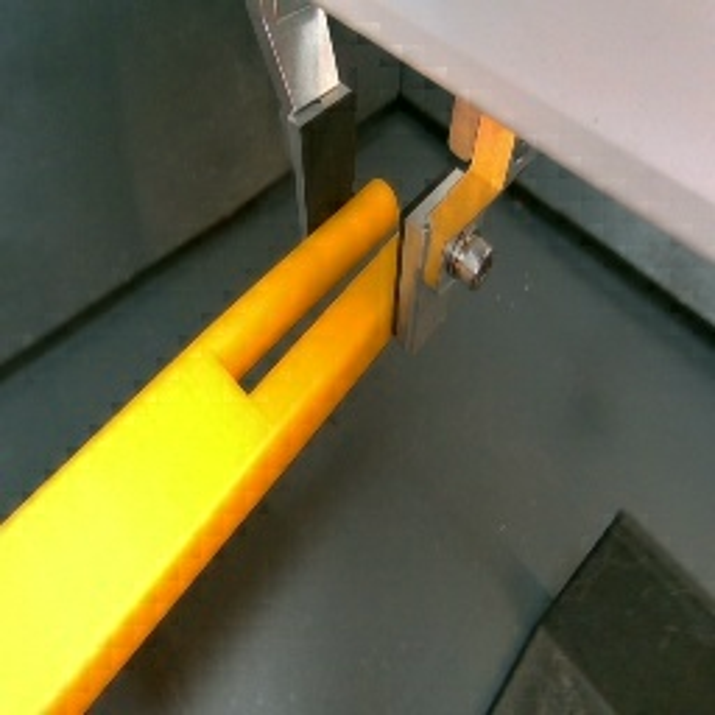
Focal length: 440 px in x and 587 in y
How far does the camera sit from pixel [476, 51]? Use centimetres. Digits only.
7.0
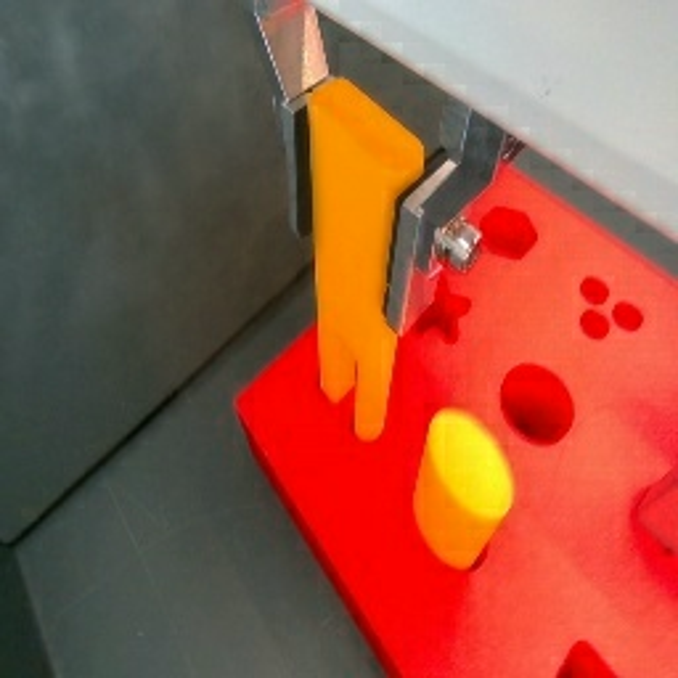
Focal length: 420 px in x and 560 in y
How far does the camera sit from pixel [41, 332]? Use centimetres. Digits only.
24.0
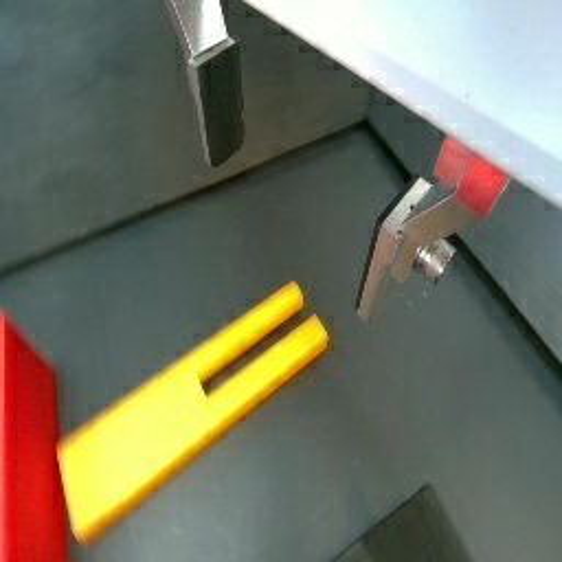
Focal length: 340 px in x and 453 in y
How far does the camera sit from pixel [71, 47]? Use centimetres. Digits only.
22.4
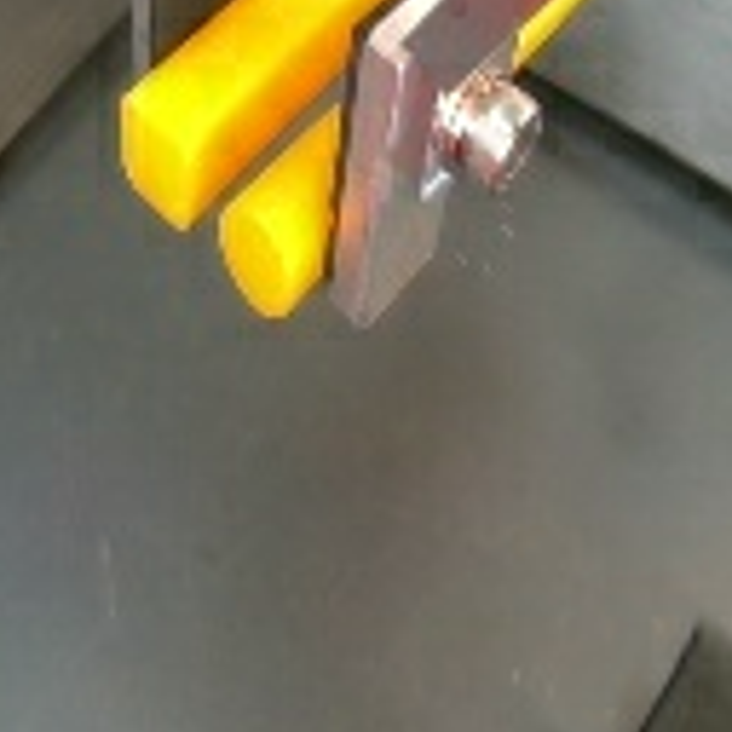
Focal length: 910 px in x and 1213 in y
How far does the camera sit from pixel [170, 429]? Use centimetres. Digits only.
23.5
